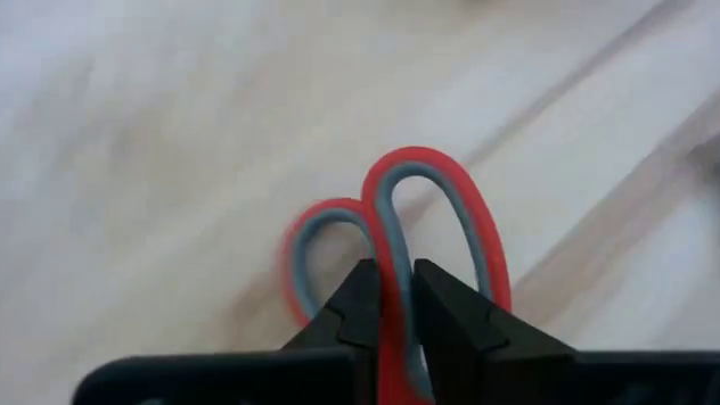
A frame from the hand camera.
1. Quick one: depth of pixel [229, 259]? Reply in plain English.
Looking through the camera, pixel [229, 259] is about 127 mm away.
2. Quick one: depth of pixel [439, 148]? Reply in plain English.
Looking through the camera, pixel [439, 148] is about 145 mm away.
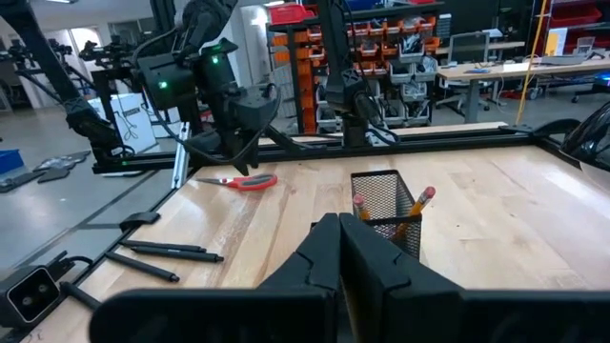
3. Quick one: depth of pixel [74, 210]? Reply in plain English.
Looking through the camera, pixel [74, 210] is about 2457 mm away.
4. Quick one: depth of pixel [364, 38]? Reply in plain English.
Looking through the camera, pixel [364, 38] is about 2049 mm away.
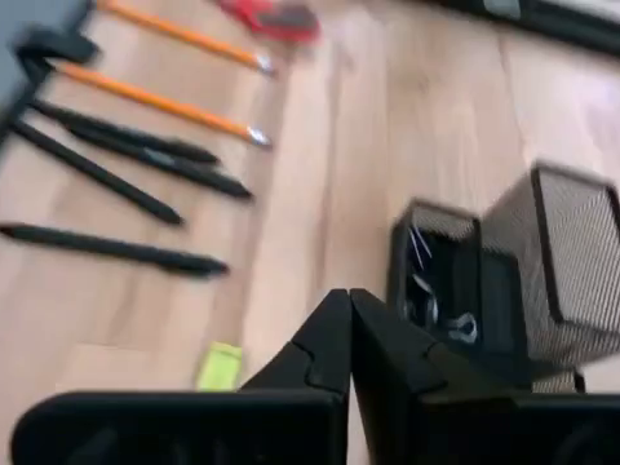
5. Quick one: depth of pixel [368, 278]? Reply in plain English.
Looking through the camera, pixel [368, 278] is about 297 mm away.
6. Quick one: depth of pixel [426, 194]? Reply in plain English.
Looking through the camera, pixel [426, 194] is about 350 mm away.
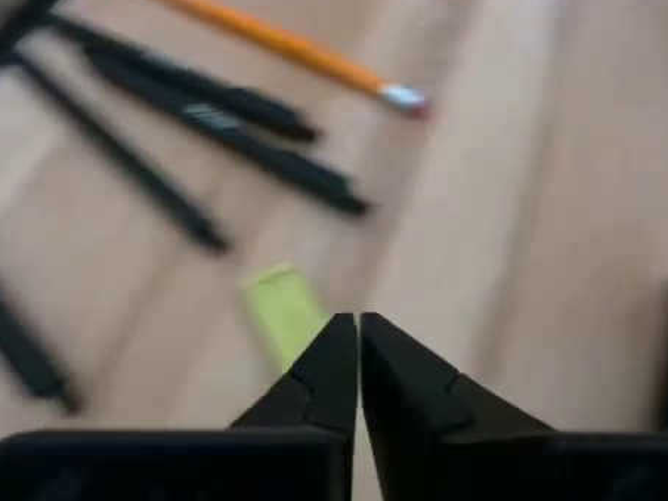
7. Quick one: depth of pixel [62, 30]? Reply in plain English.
Looking through the camera, pixel [62, 30] is about 205 mm away.
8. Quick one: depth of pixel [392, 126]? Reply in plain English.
Looking through the camera, pixel [392, 126] is about 201 mm away.
